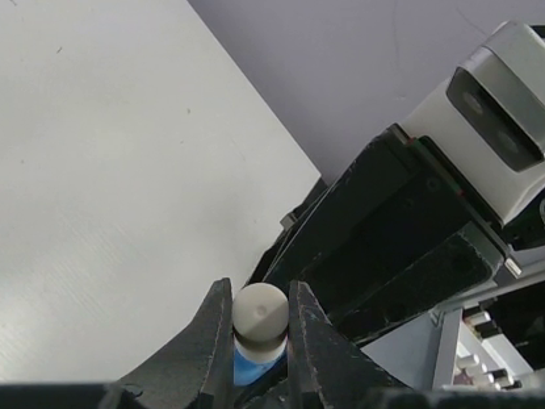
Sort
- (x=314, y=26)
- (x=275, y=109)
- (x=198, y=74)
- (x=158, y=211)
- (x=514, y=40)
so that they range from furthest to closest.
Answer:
(x=275, y=109)
(x=314, y=26)
(x=198, y=74)
(x=158, y=211)
(x=514, y=40)

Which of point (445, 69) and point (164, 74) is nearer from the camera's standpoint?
point (164, 74)

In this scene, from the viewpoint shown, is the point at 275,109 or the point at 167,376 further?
the point at 275,109

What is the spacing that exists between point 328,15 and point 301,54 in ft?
0.244

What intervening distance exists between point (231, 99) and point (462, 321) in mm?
568

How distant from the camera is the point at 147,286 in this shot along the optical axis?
0.530 metres

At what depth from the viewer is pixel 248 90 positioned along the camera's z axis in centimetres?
81.6

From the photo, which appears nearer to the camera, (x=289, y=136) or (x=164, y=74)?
(x=164, y=74)

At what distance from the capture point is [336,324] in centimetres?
21.5

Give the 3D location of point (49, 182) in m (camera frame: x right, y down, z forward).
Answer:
(-0.218, -0.021, 0.501)

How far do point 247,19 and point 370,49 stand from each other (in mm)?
203

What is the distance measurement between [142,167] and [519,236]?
0.414 meters

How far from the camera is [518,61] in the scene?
6.47 inches

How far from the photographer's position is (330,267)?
0.238 metres

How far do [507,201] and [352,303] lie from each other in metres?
0.079

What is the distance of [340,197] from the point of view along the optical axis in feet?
0.710

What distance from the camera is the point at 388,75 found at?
0.794m

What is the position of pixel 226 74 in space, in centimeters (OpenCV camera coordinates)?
(-7.0, -19.6, 79.2)

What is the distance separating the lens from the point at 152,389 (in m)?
0.073

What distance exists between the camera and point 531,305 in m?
1.994

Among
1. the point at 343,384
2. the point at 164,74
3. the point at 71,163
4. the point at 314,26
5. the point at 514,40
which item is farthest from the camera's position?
the point at 314,26

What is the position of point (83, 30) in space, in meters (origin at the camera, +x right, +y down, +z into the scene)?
(-0.225, -0.206, 0.620)

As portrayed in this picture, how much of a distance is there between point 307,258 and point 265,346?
9.5cm
